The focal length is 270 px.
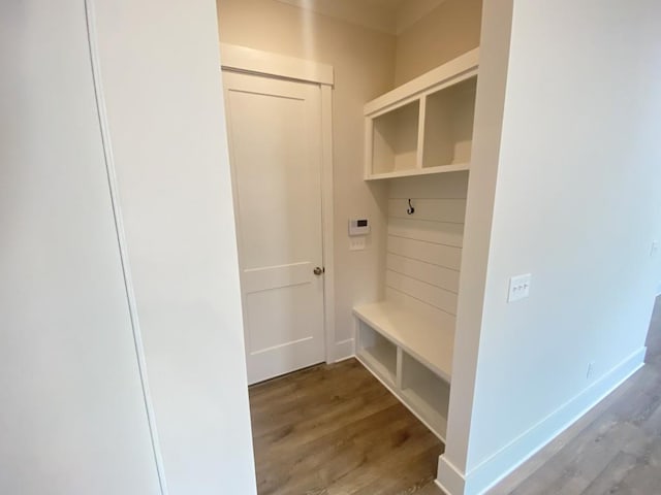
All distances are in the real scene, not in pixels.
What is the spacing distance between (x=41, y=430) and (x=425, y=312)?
2192mm

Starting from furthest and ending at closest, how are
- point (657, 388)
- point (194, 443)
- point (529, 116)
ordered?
point (657, 388)
point (529, 116)
point (194, 443)

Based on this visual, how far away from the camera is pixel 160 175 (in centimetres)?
63

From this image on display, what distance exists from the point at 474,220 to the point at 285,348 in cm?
181

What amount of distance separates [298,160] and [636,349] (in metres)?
3.09

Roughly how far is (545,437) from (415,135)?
7.20ft

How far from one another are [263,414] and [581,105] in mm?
2539

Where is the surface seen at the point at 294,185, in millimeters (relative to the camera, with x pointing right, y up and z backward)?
(-275, 483, -2117)

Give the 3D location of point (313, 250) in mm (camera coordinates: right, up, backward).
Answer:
(-141, -21, -2271)

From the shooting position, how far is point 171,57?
0.60 m

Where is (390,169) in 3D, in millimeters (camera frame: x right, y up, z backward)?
(532, 686, -2412)

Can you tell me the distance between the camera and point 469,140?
1792 millimetres

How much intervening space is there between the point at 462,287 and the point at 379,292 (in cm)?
144

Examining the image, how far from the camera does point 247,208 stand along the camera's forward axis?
1995 mm

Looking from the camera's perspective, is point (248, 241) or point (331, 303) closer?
point (248, 241)

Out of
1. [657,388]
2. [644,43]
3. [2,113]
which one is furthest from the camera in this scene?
[657,388]

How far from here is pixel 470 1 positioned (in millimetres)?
1717

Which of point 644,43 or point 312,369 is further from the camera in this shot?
point 312,369

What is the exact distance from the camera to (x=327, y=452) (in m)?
1.64

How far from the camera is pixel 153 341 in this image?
68 cm

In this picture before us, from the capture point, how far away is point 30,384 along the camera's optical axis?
0.58m

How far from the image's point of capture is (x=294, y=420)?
6.21 ft

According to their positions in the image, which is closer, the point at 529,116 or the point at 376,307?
the point at 529,116
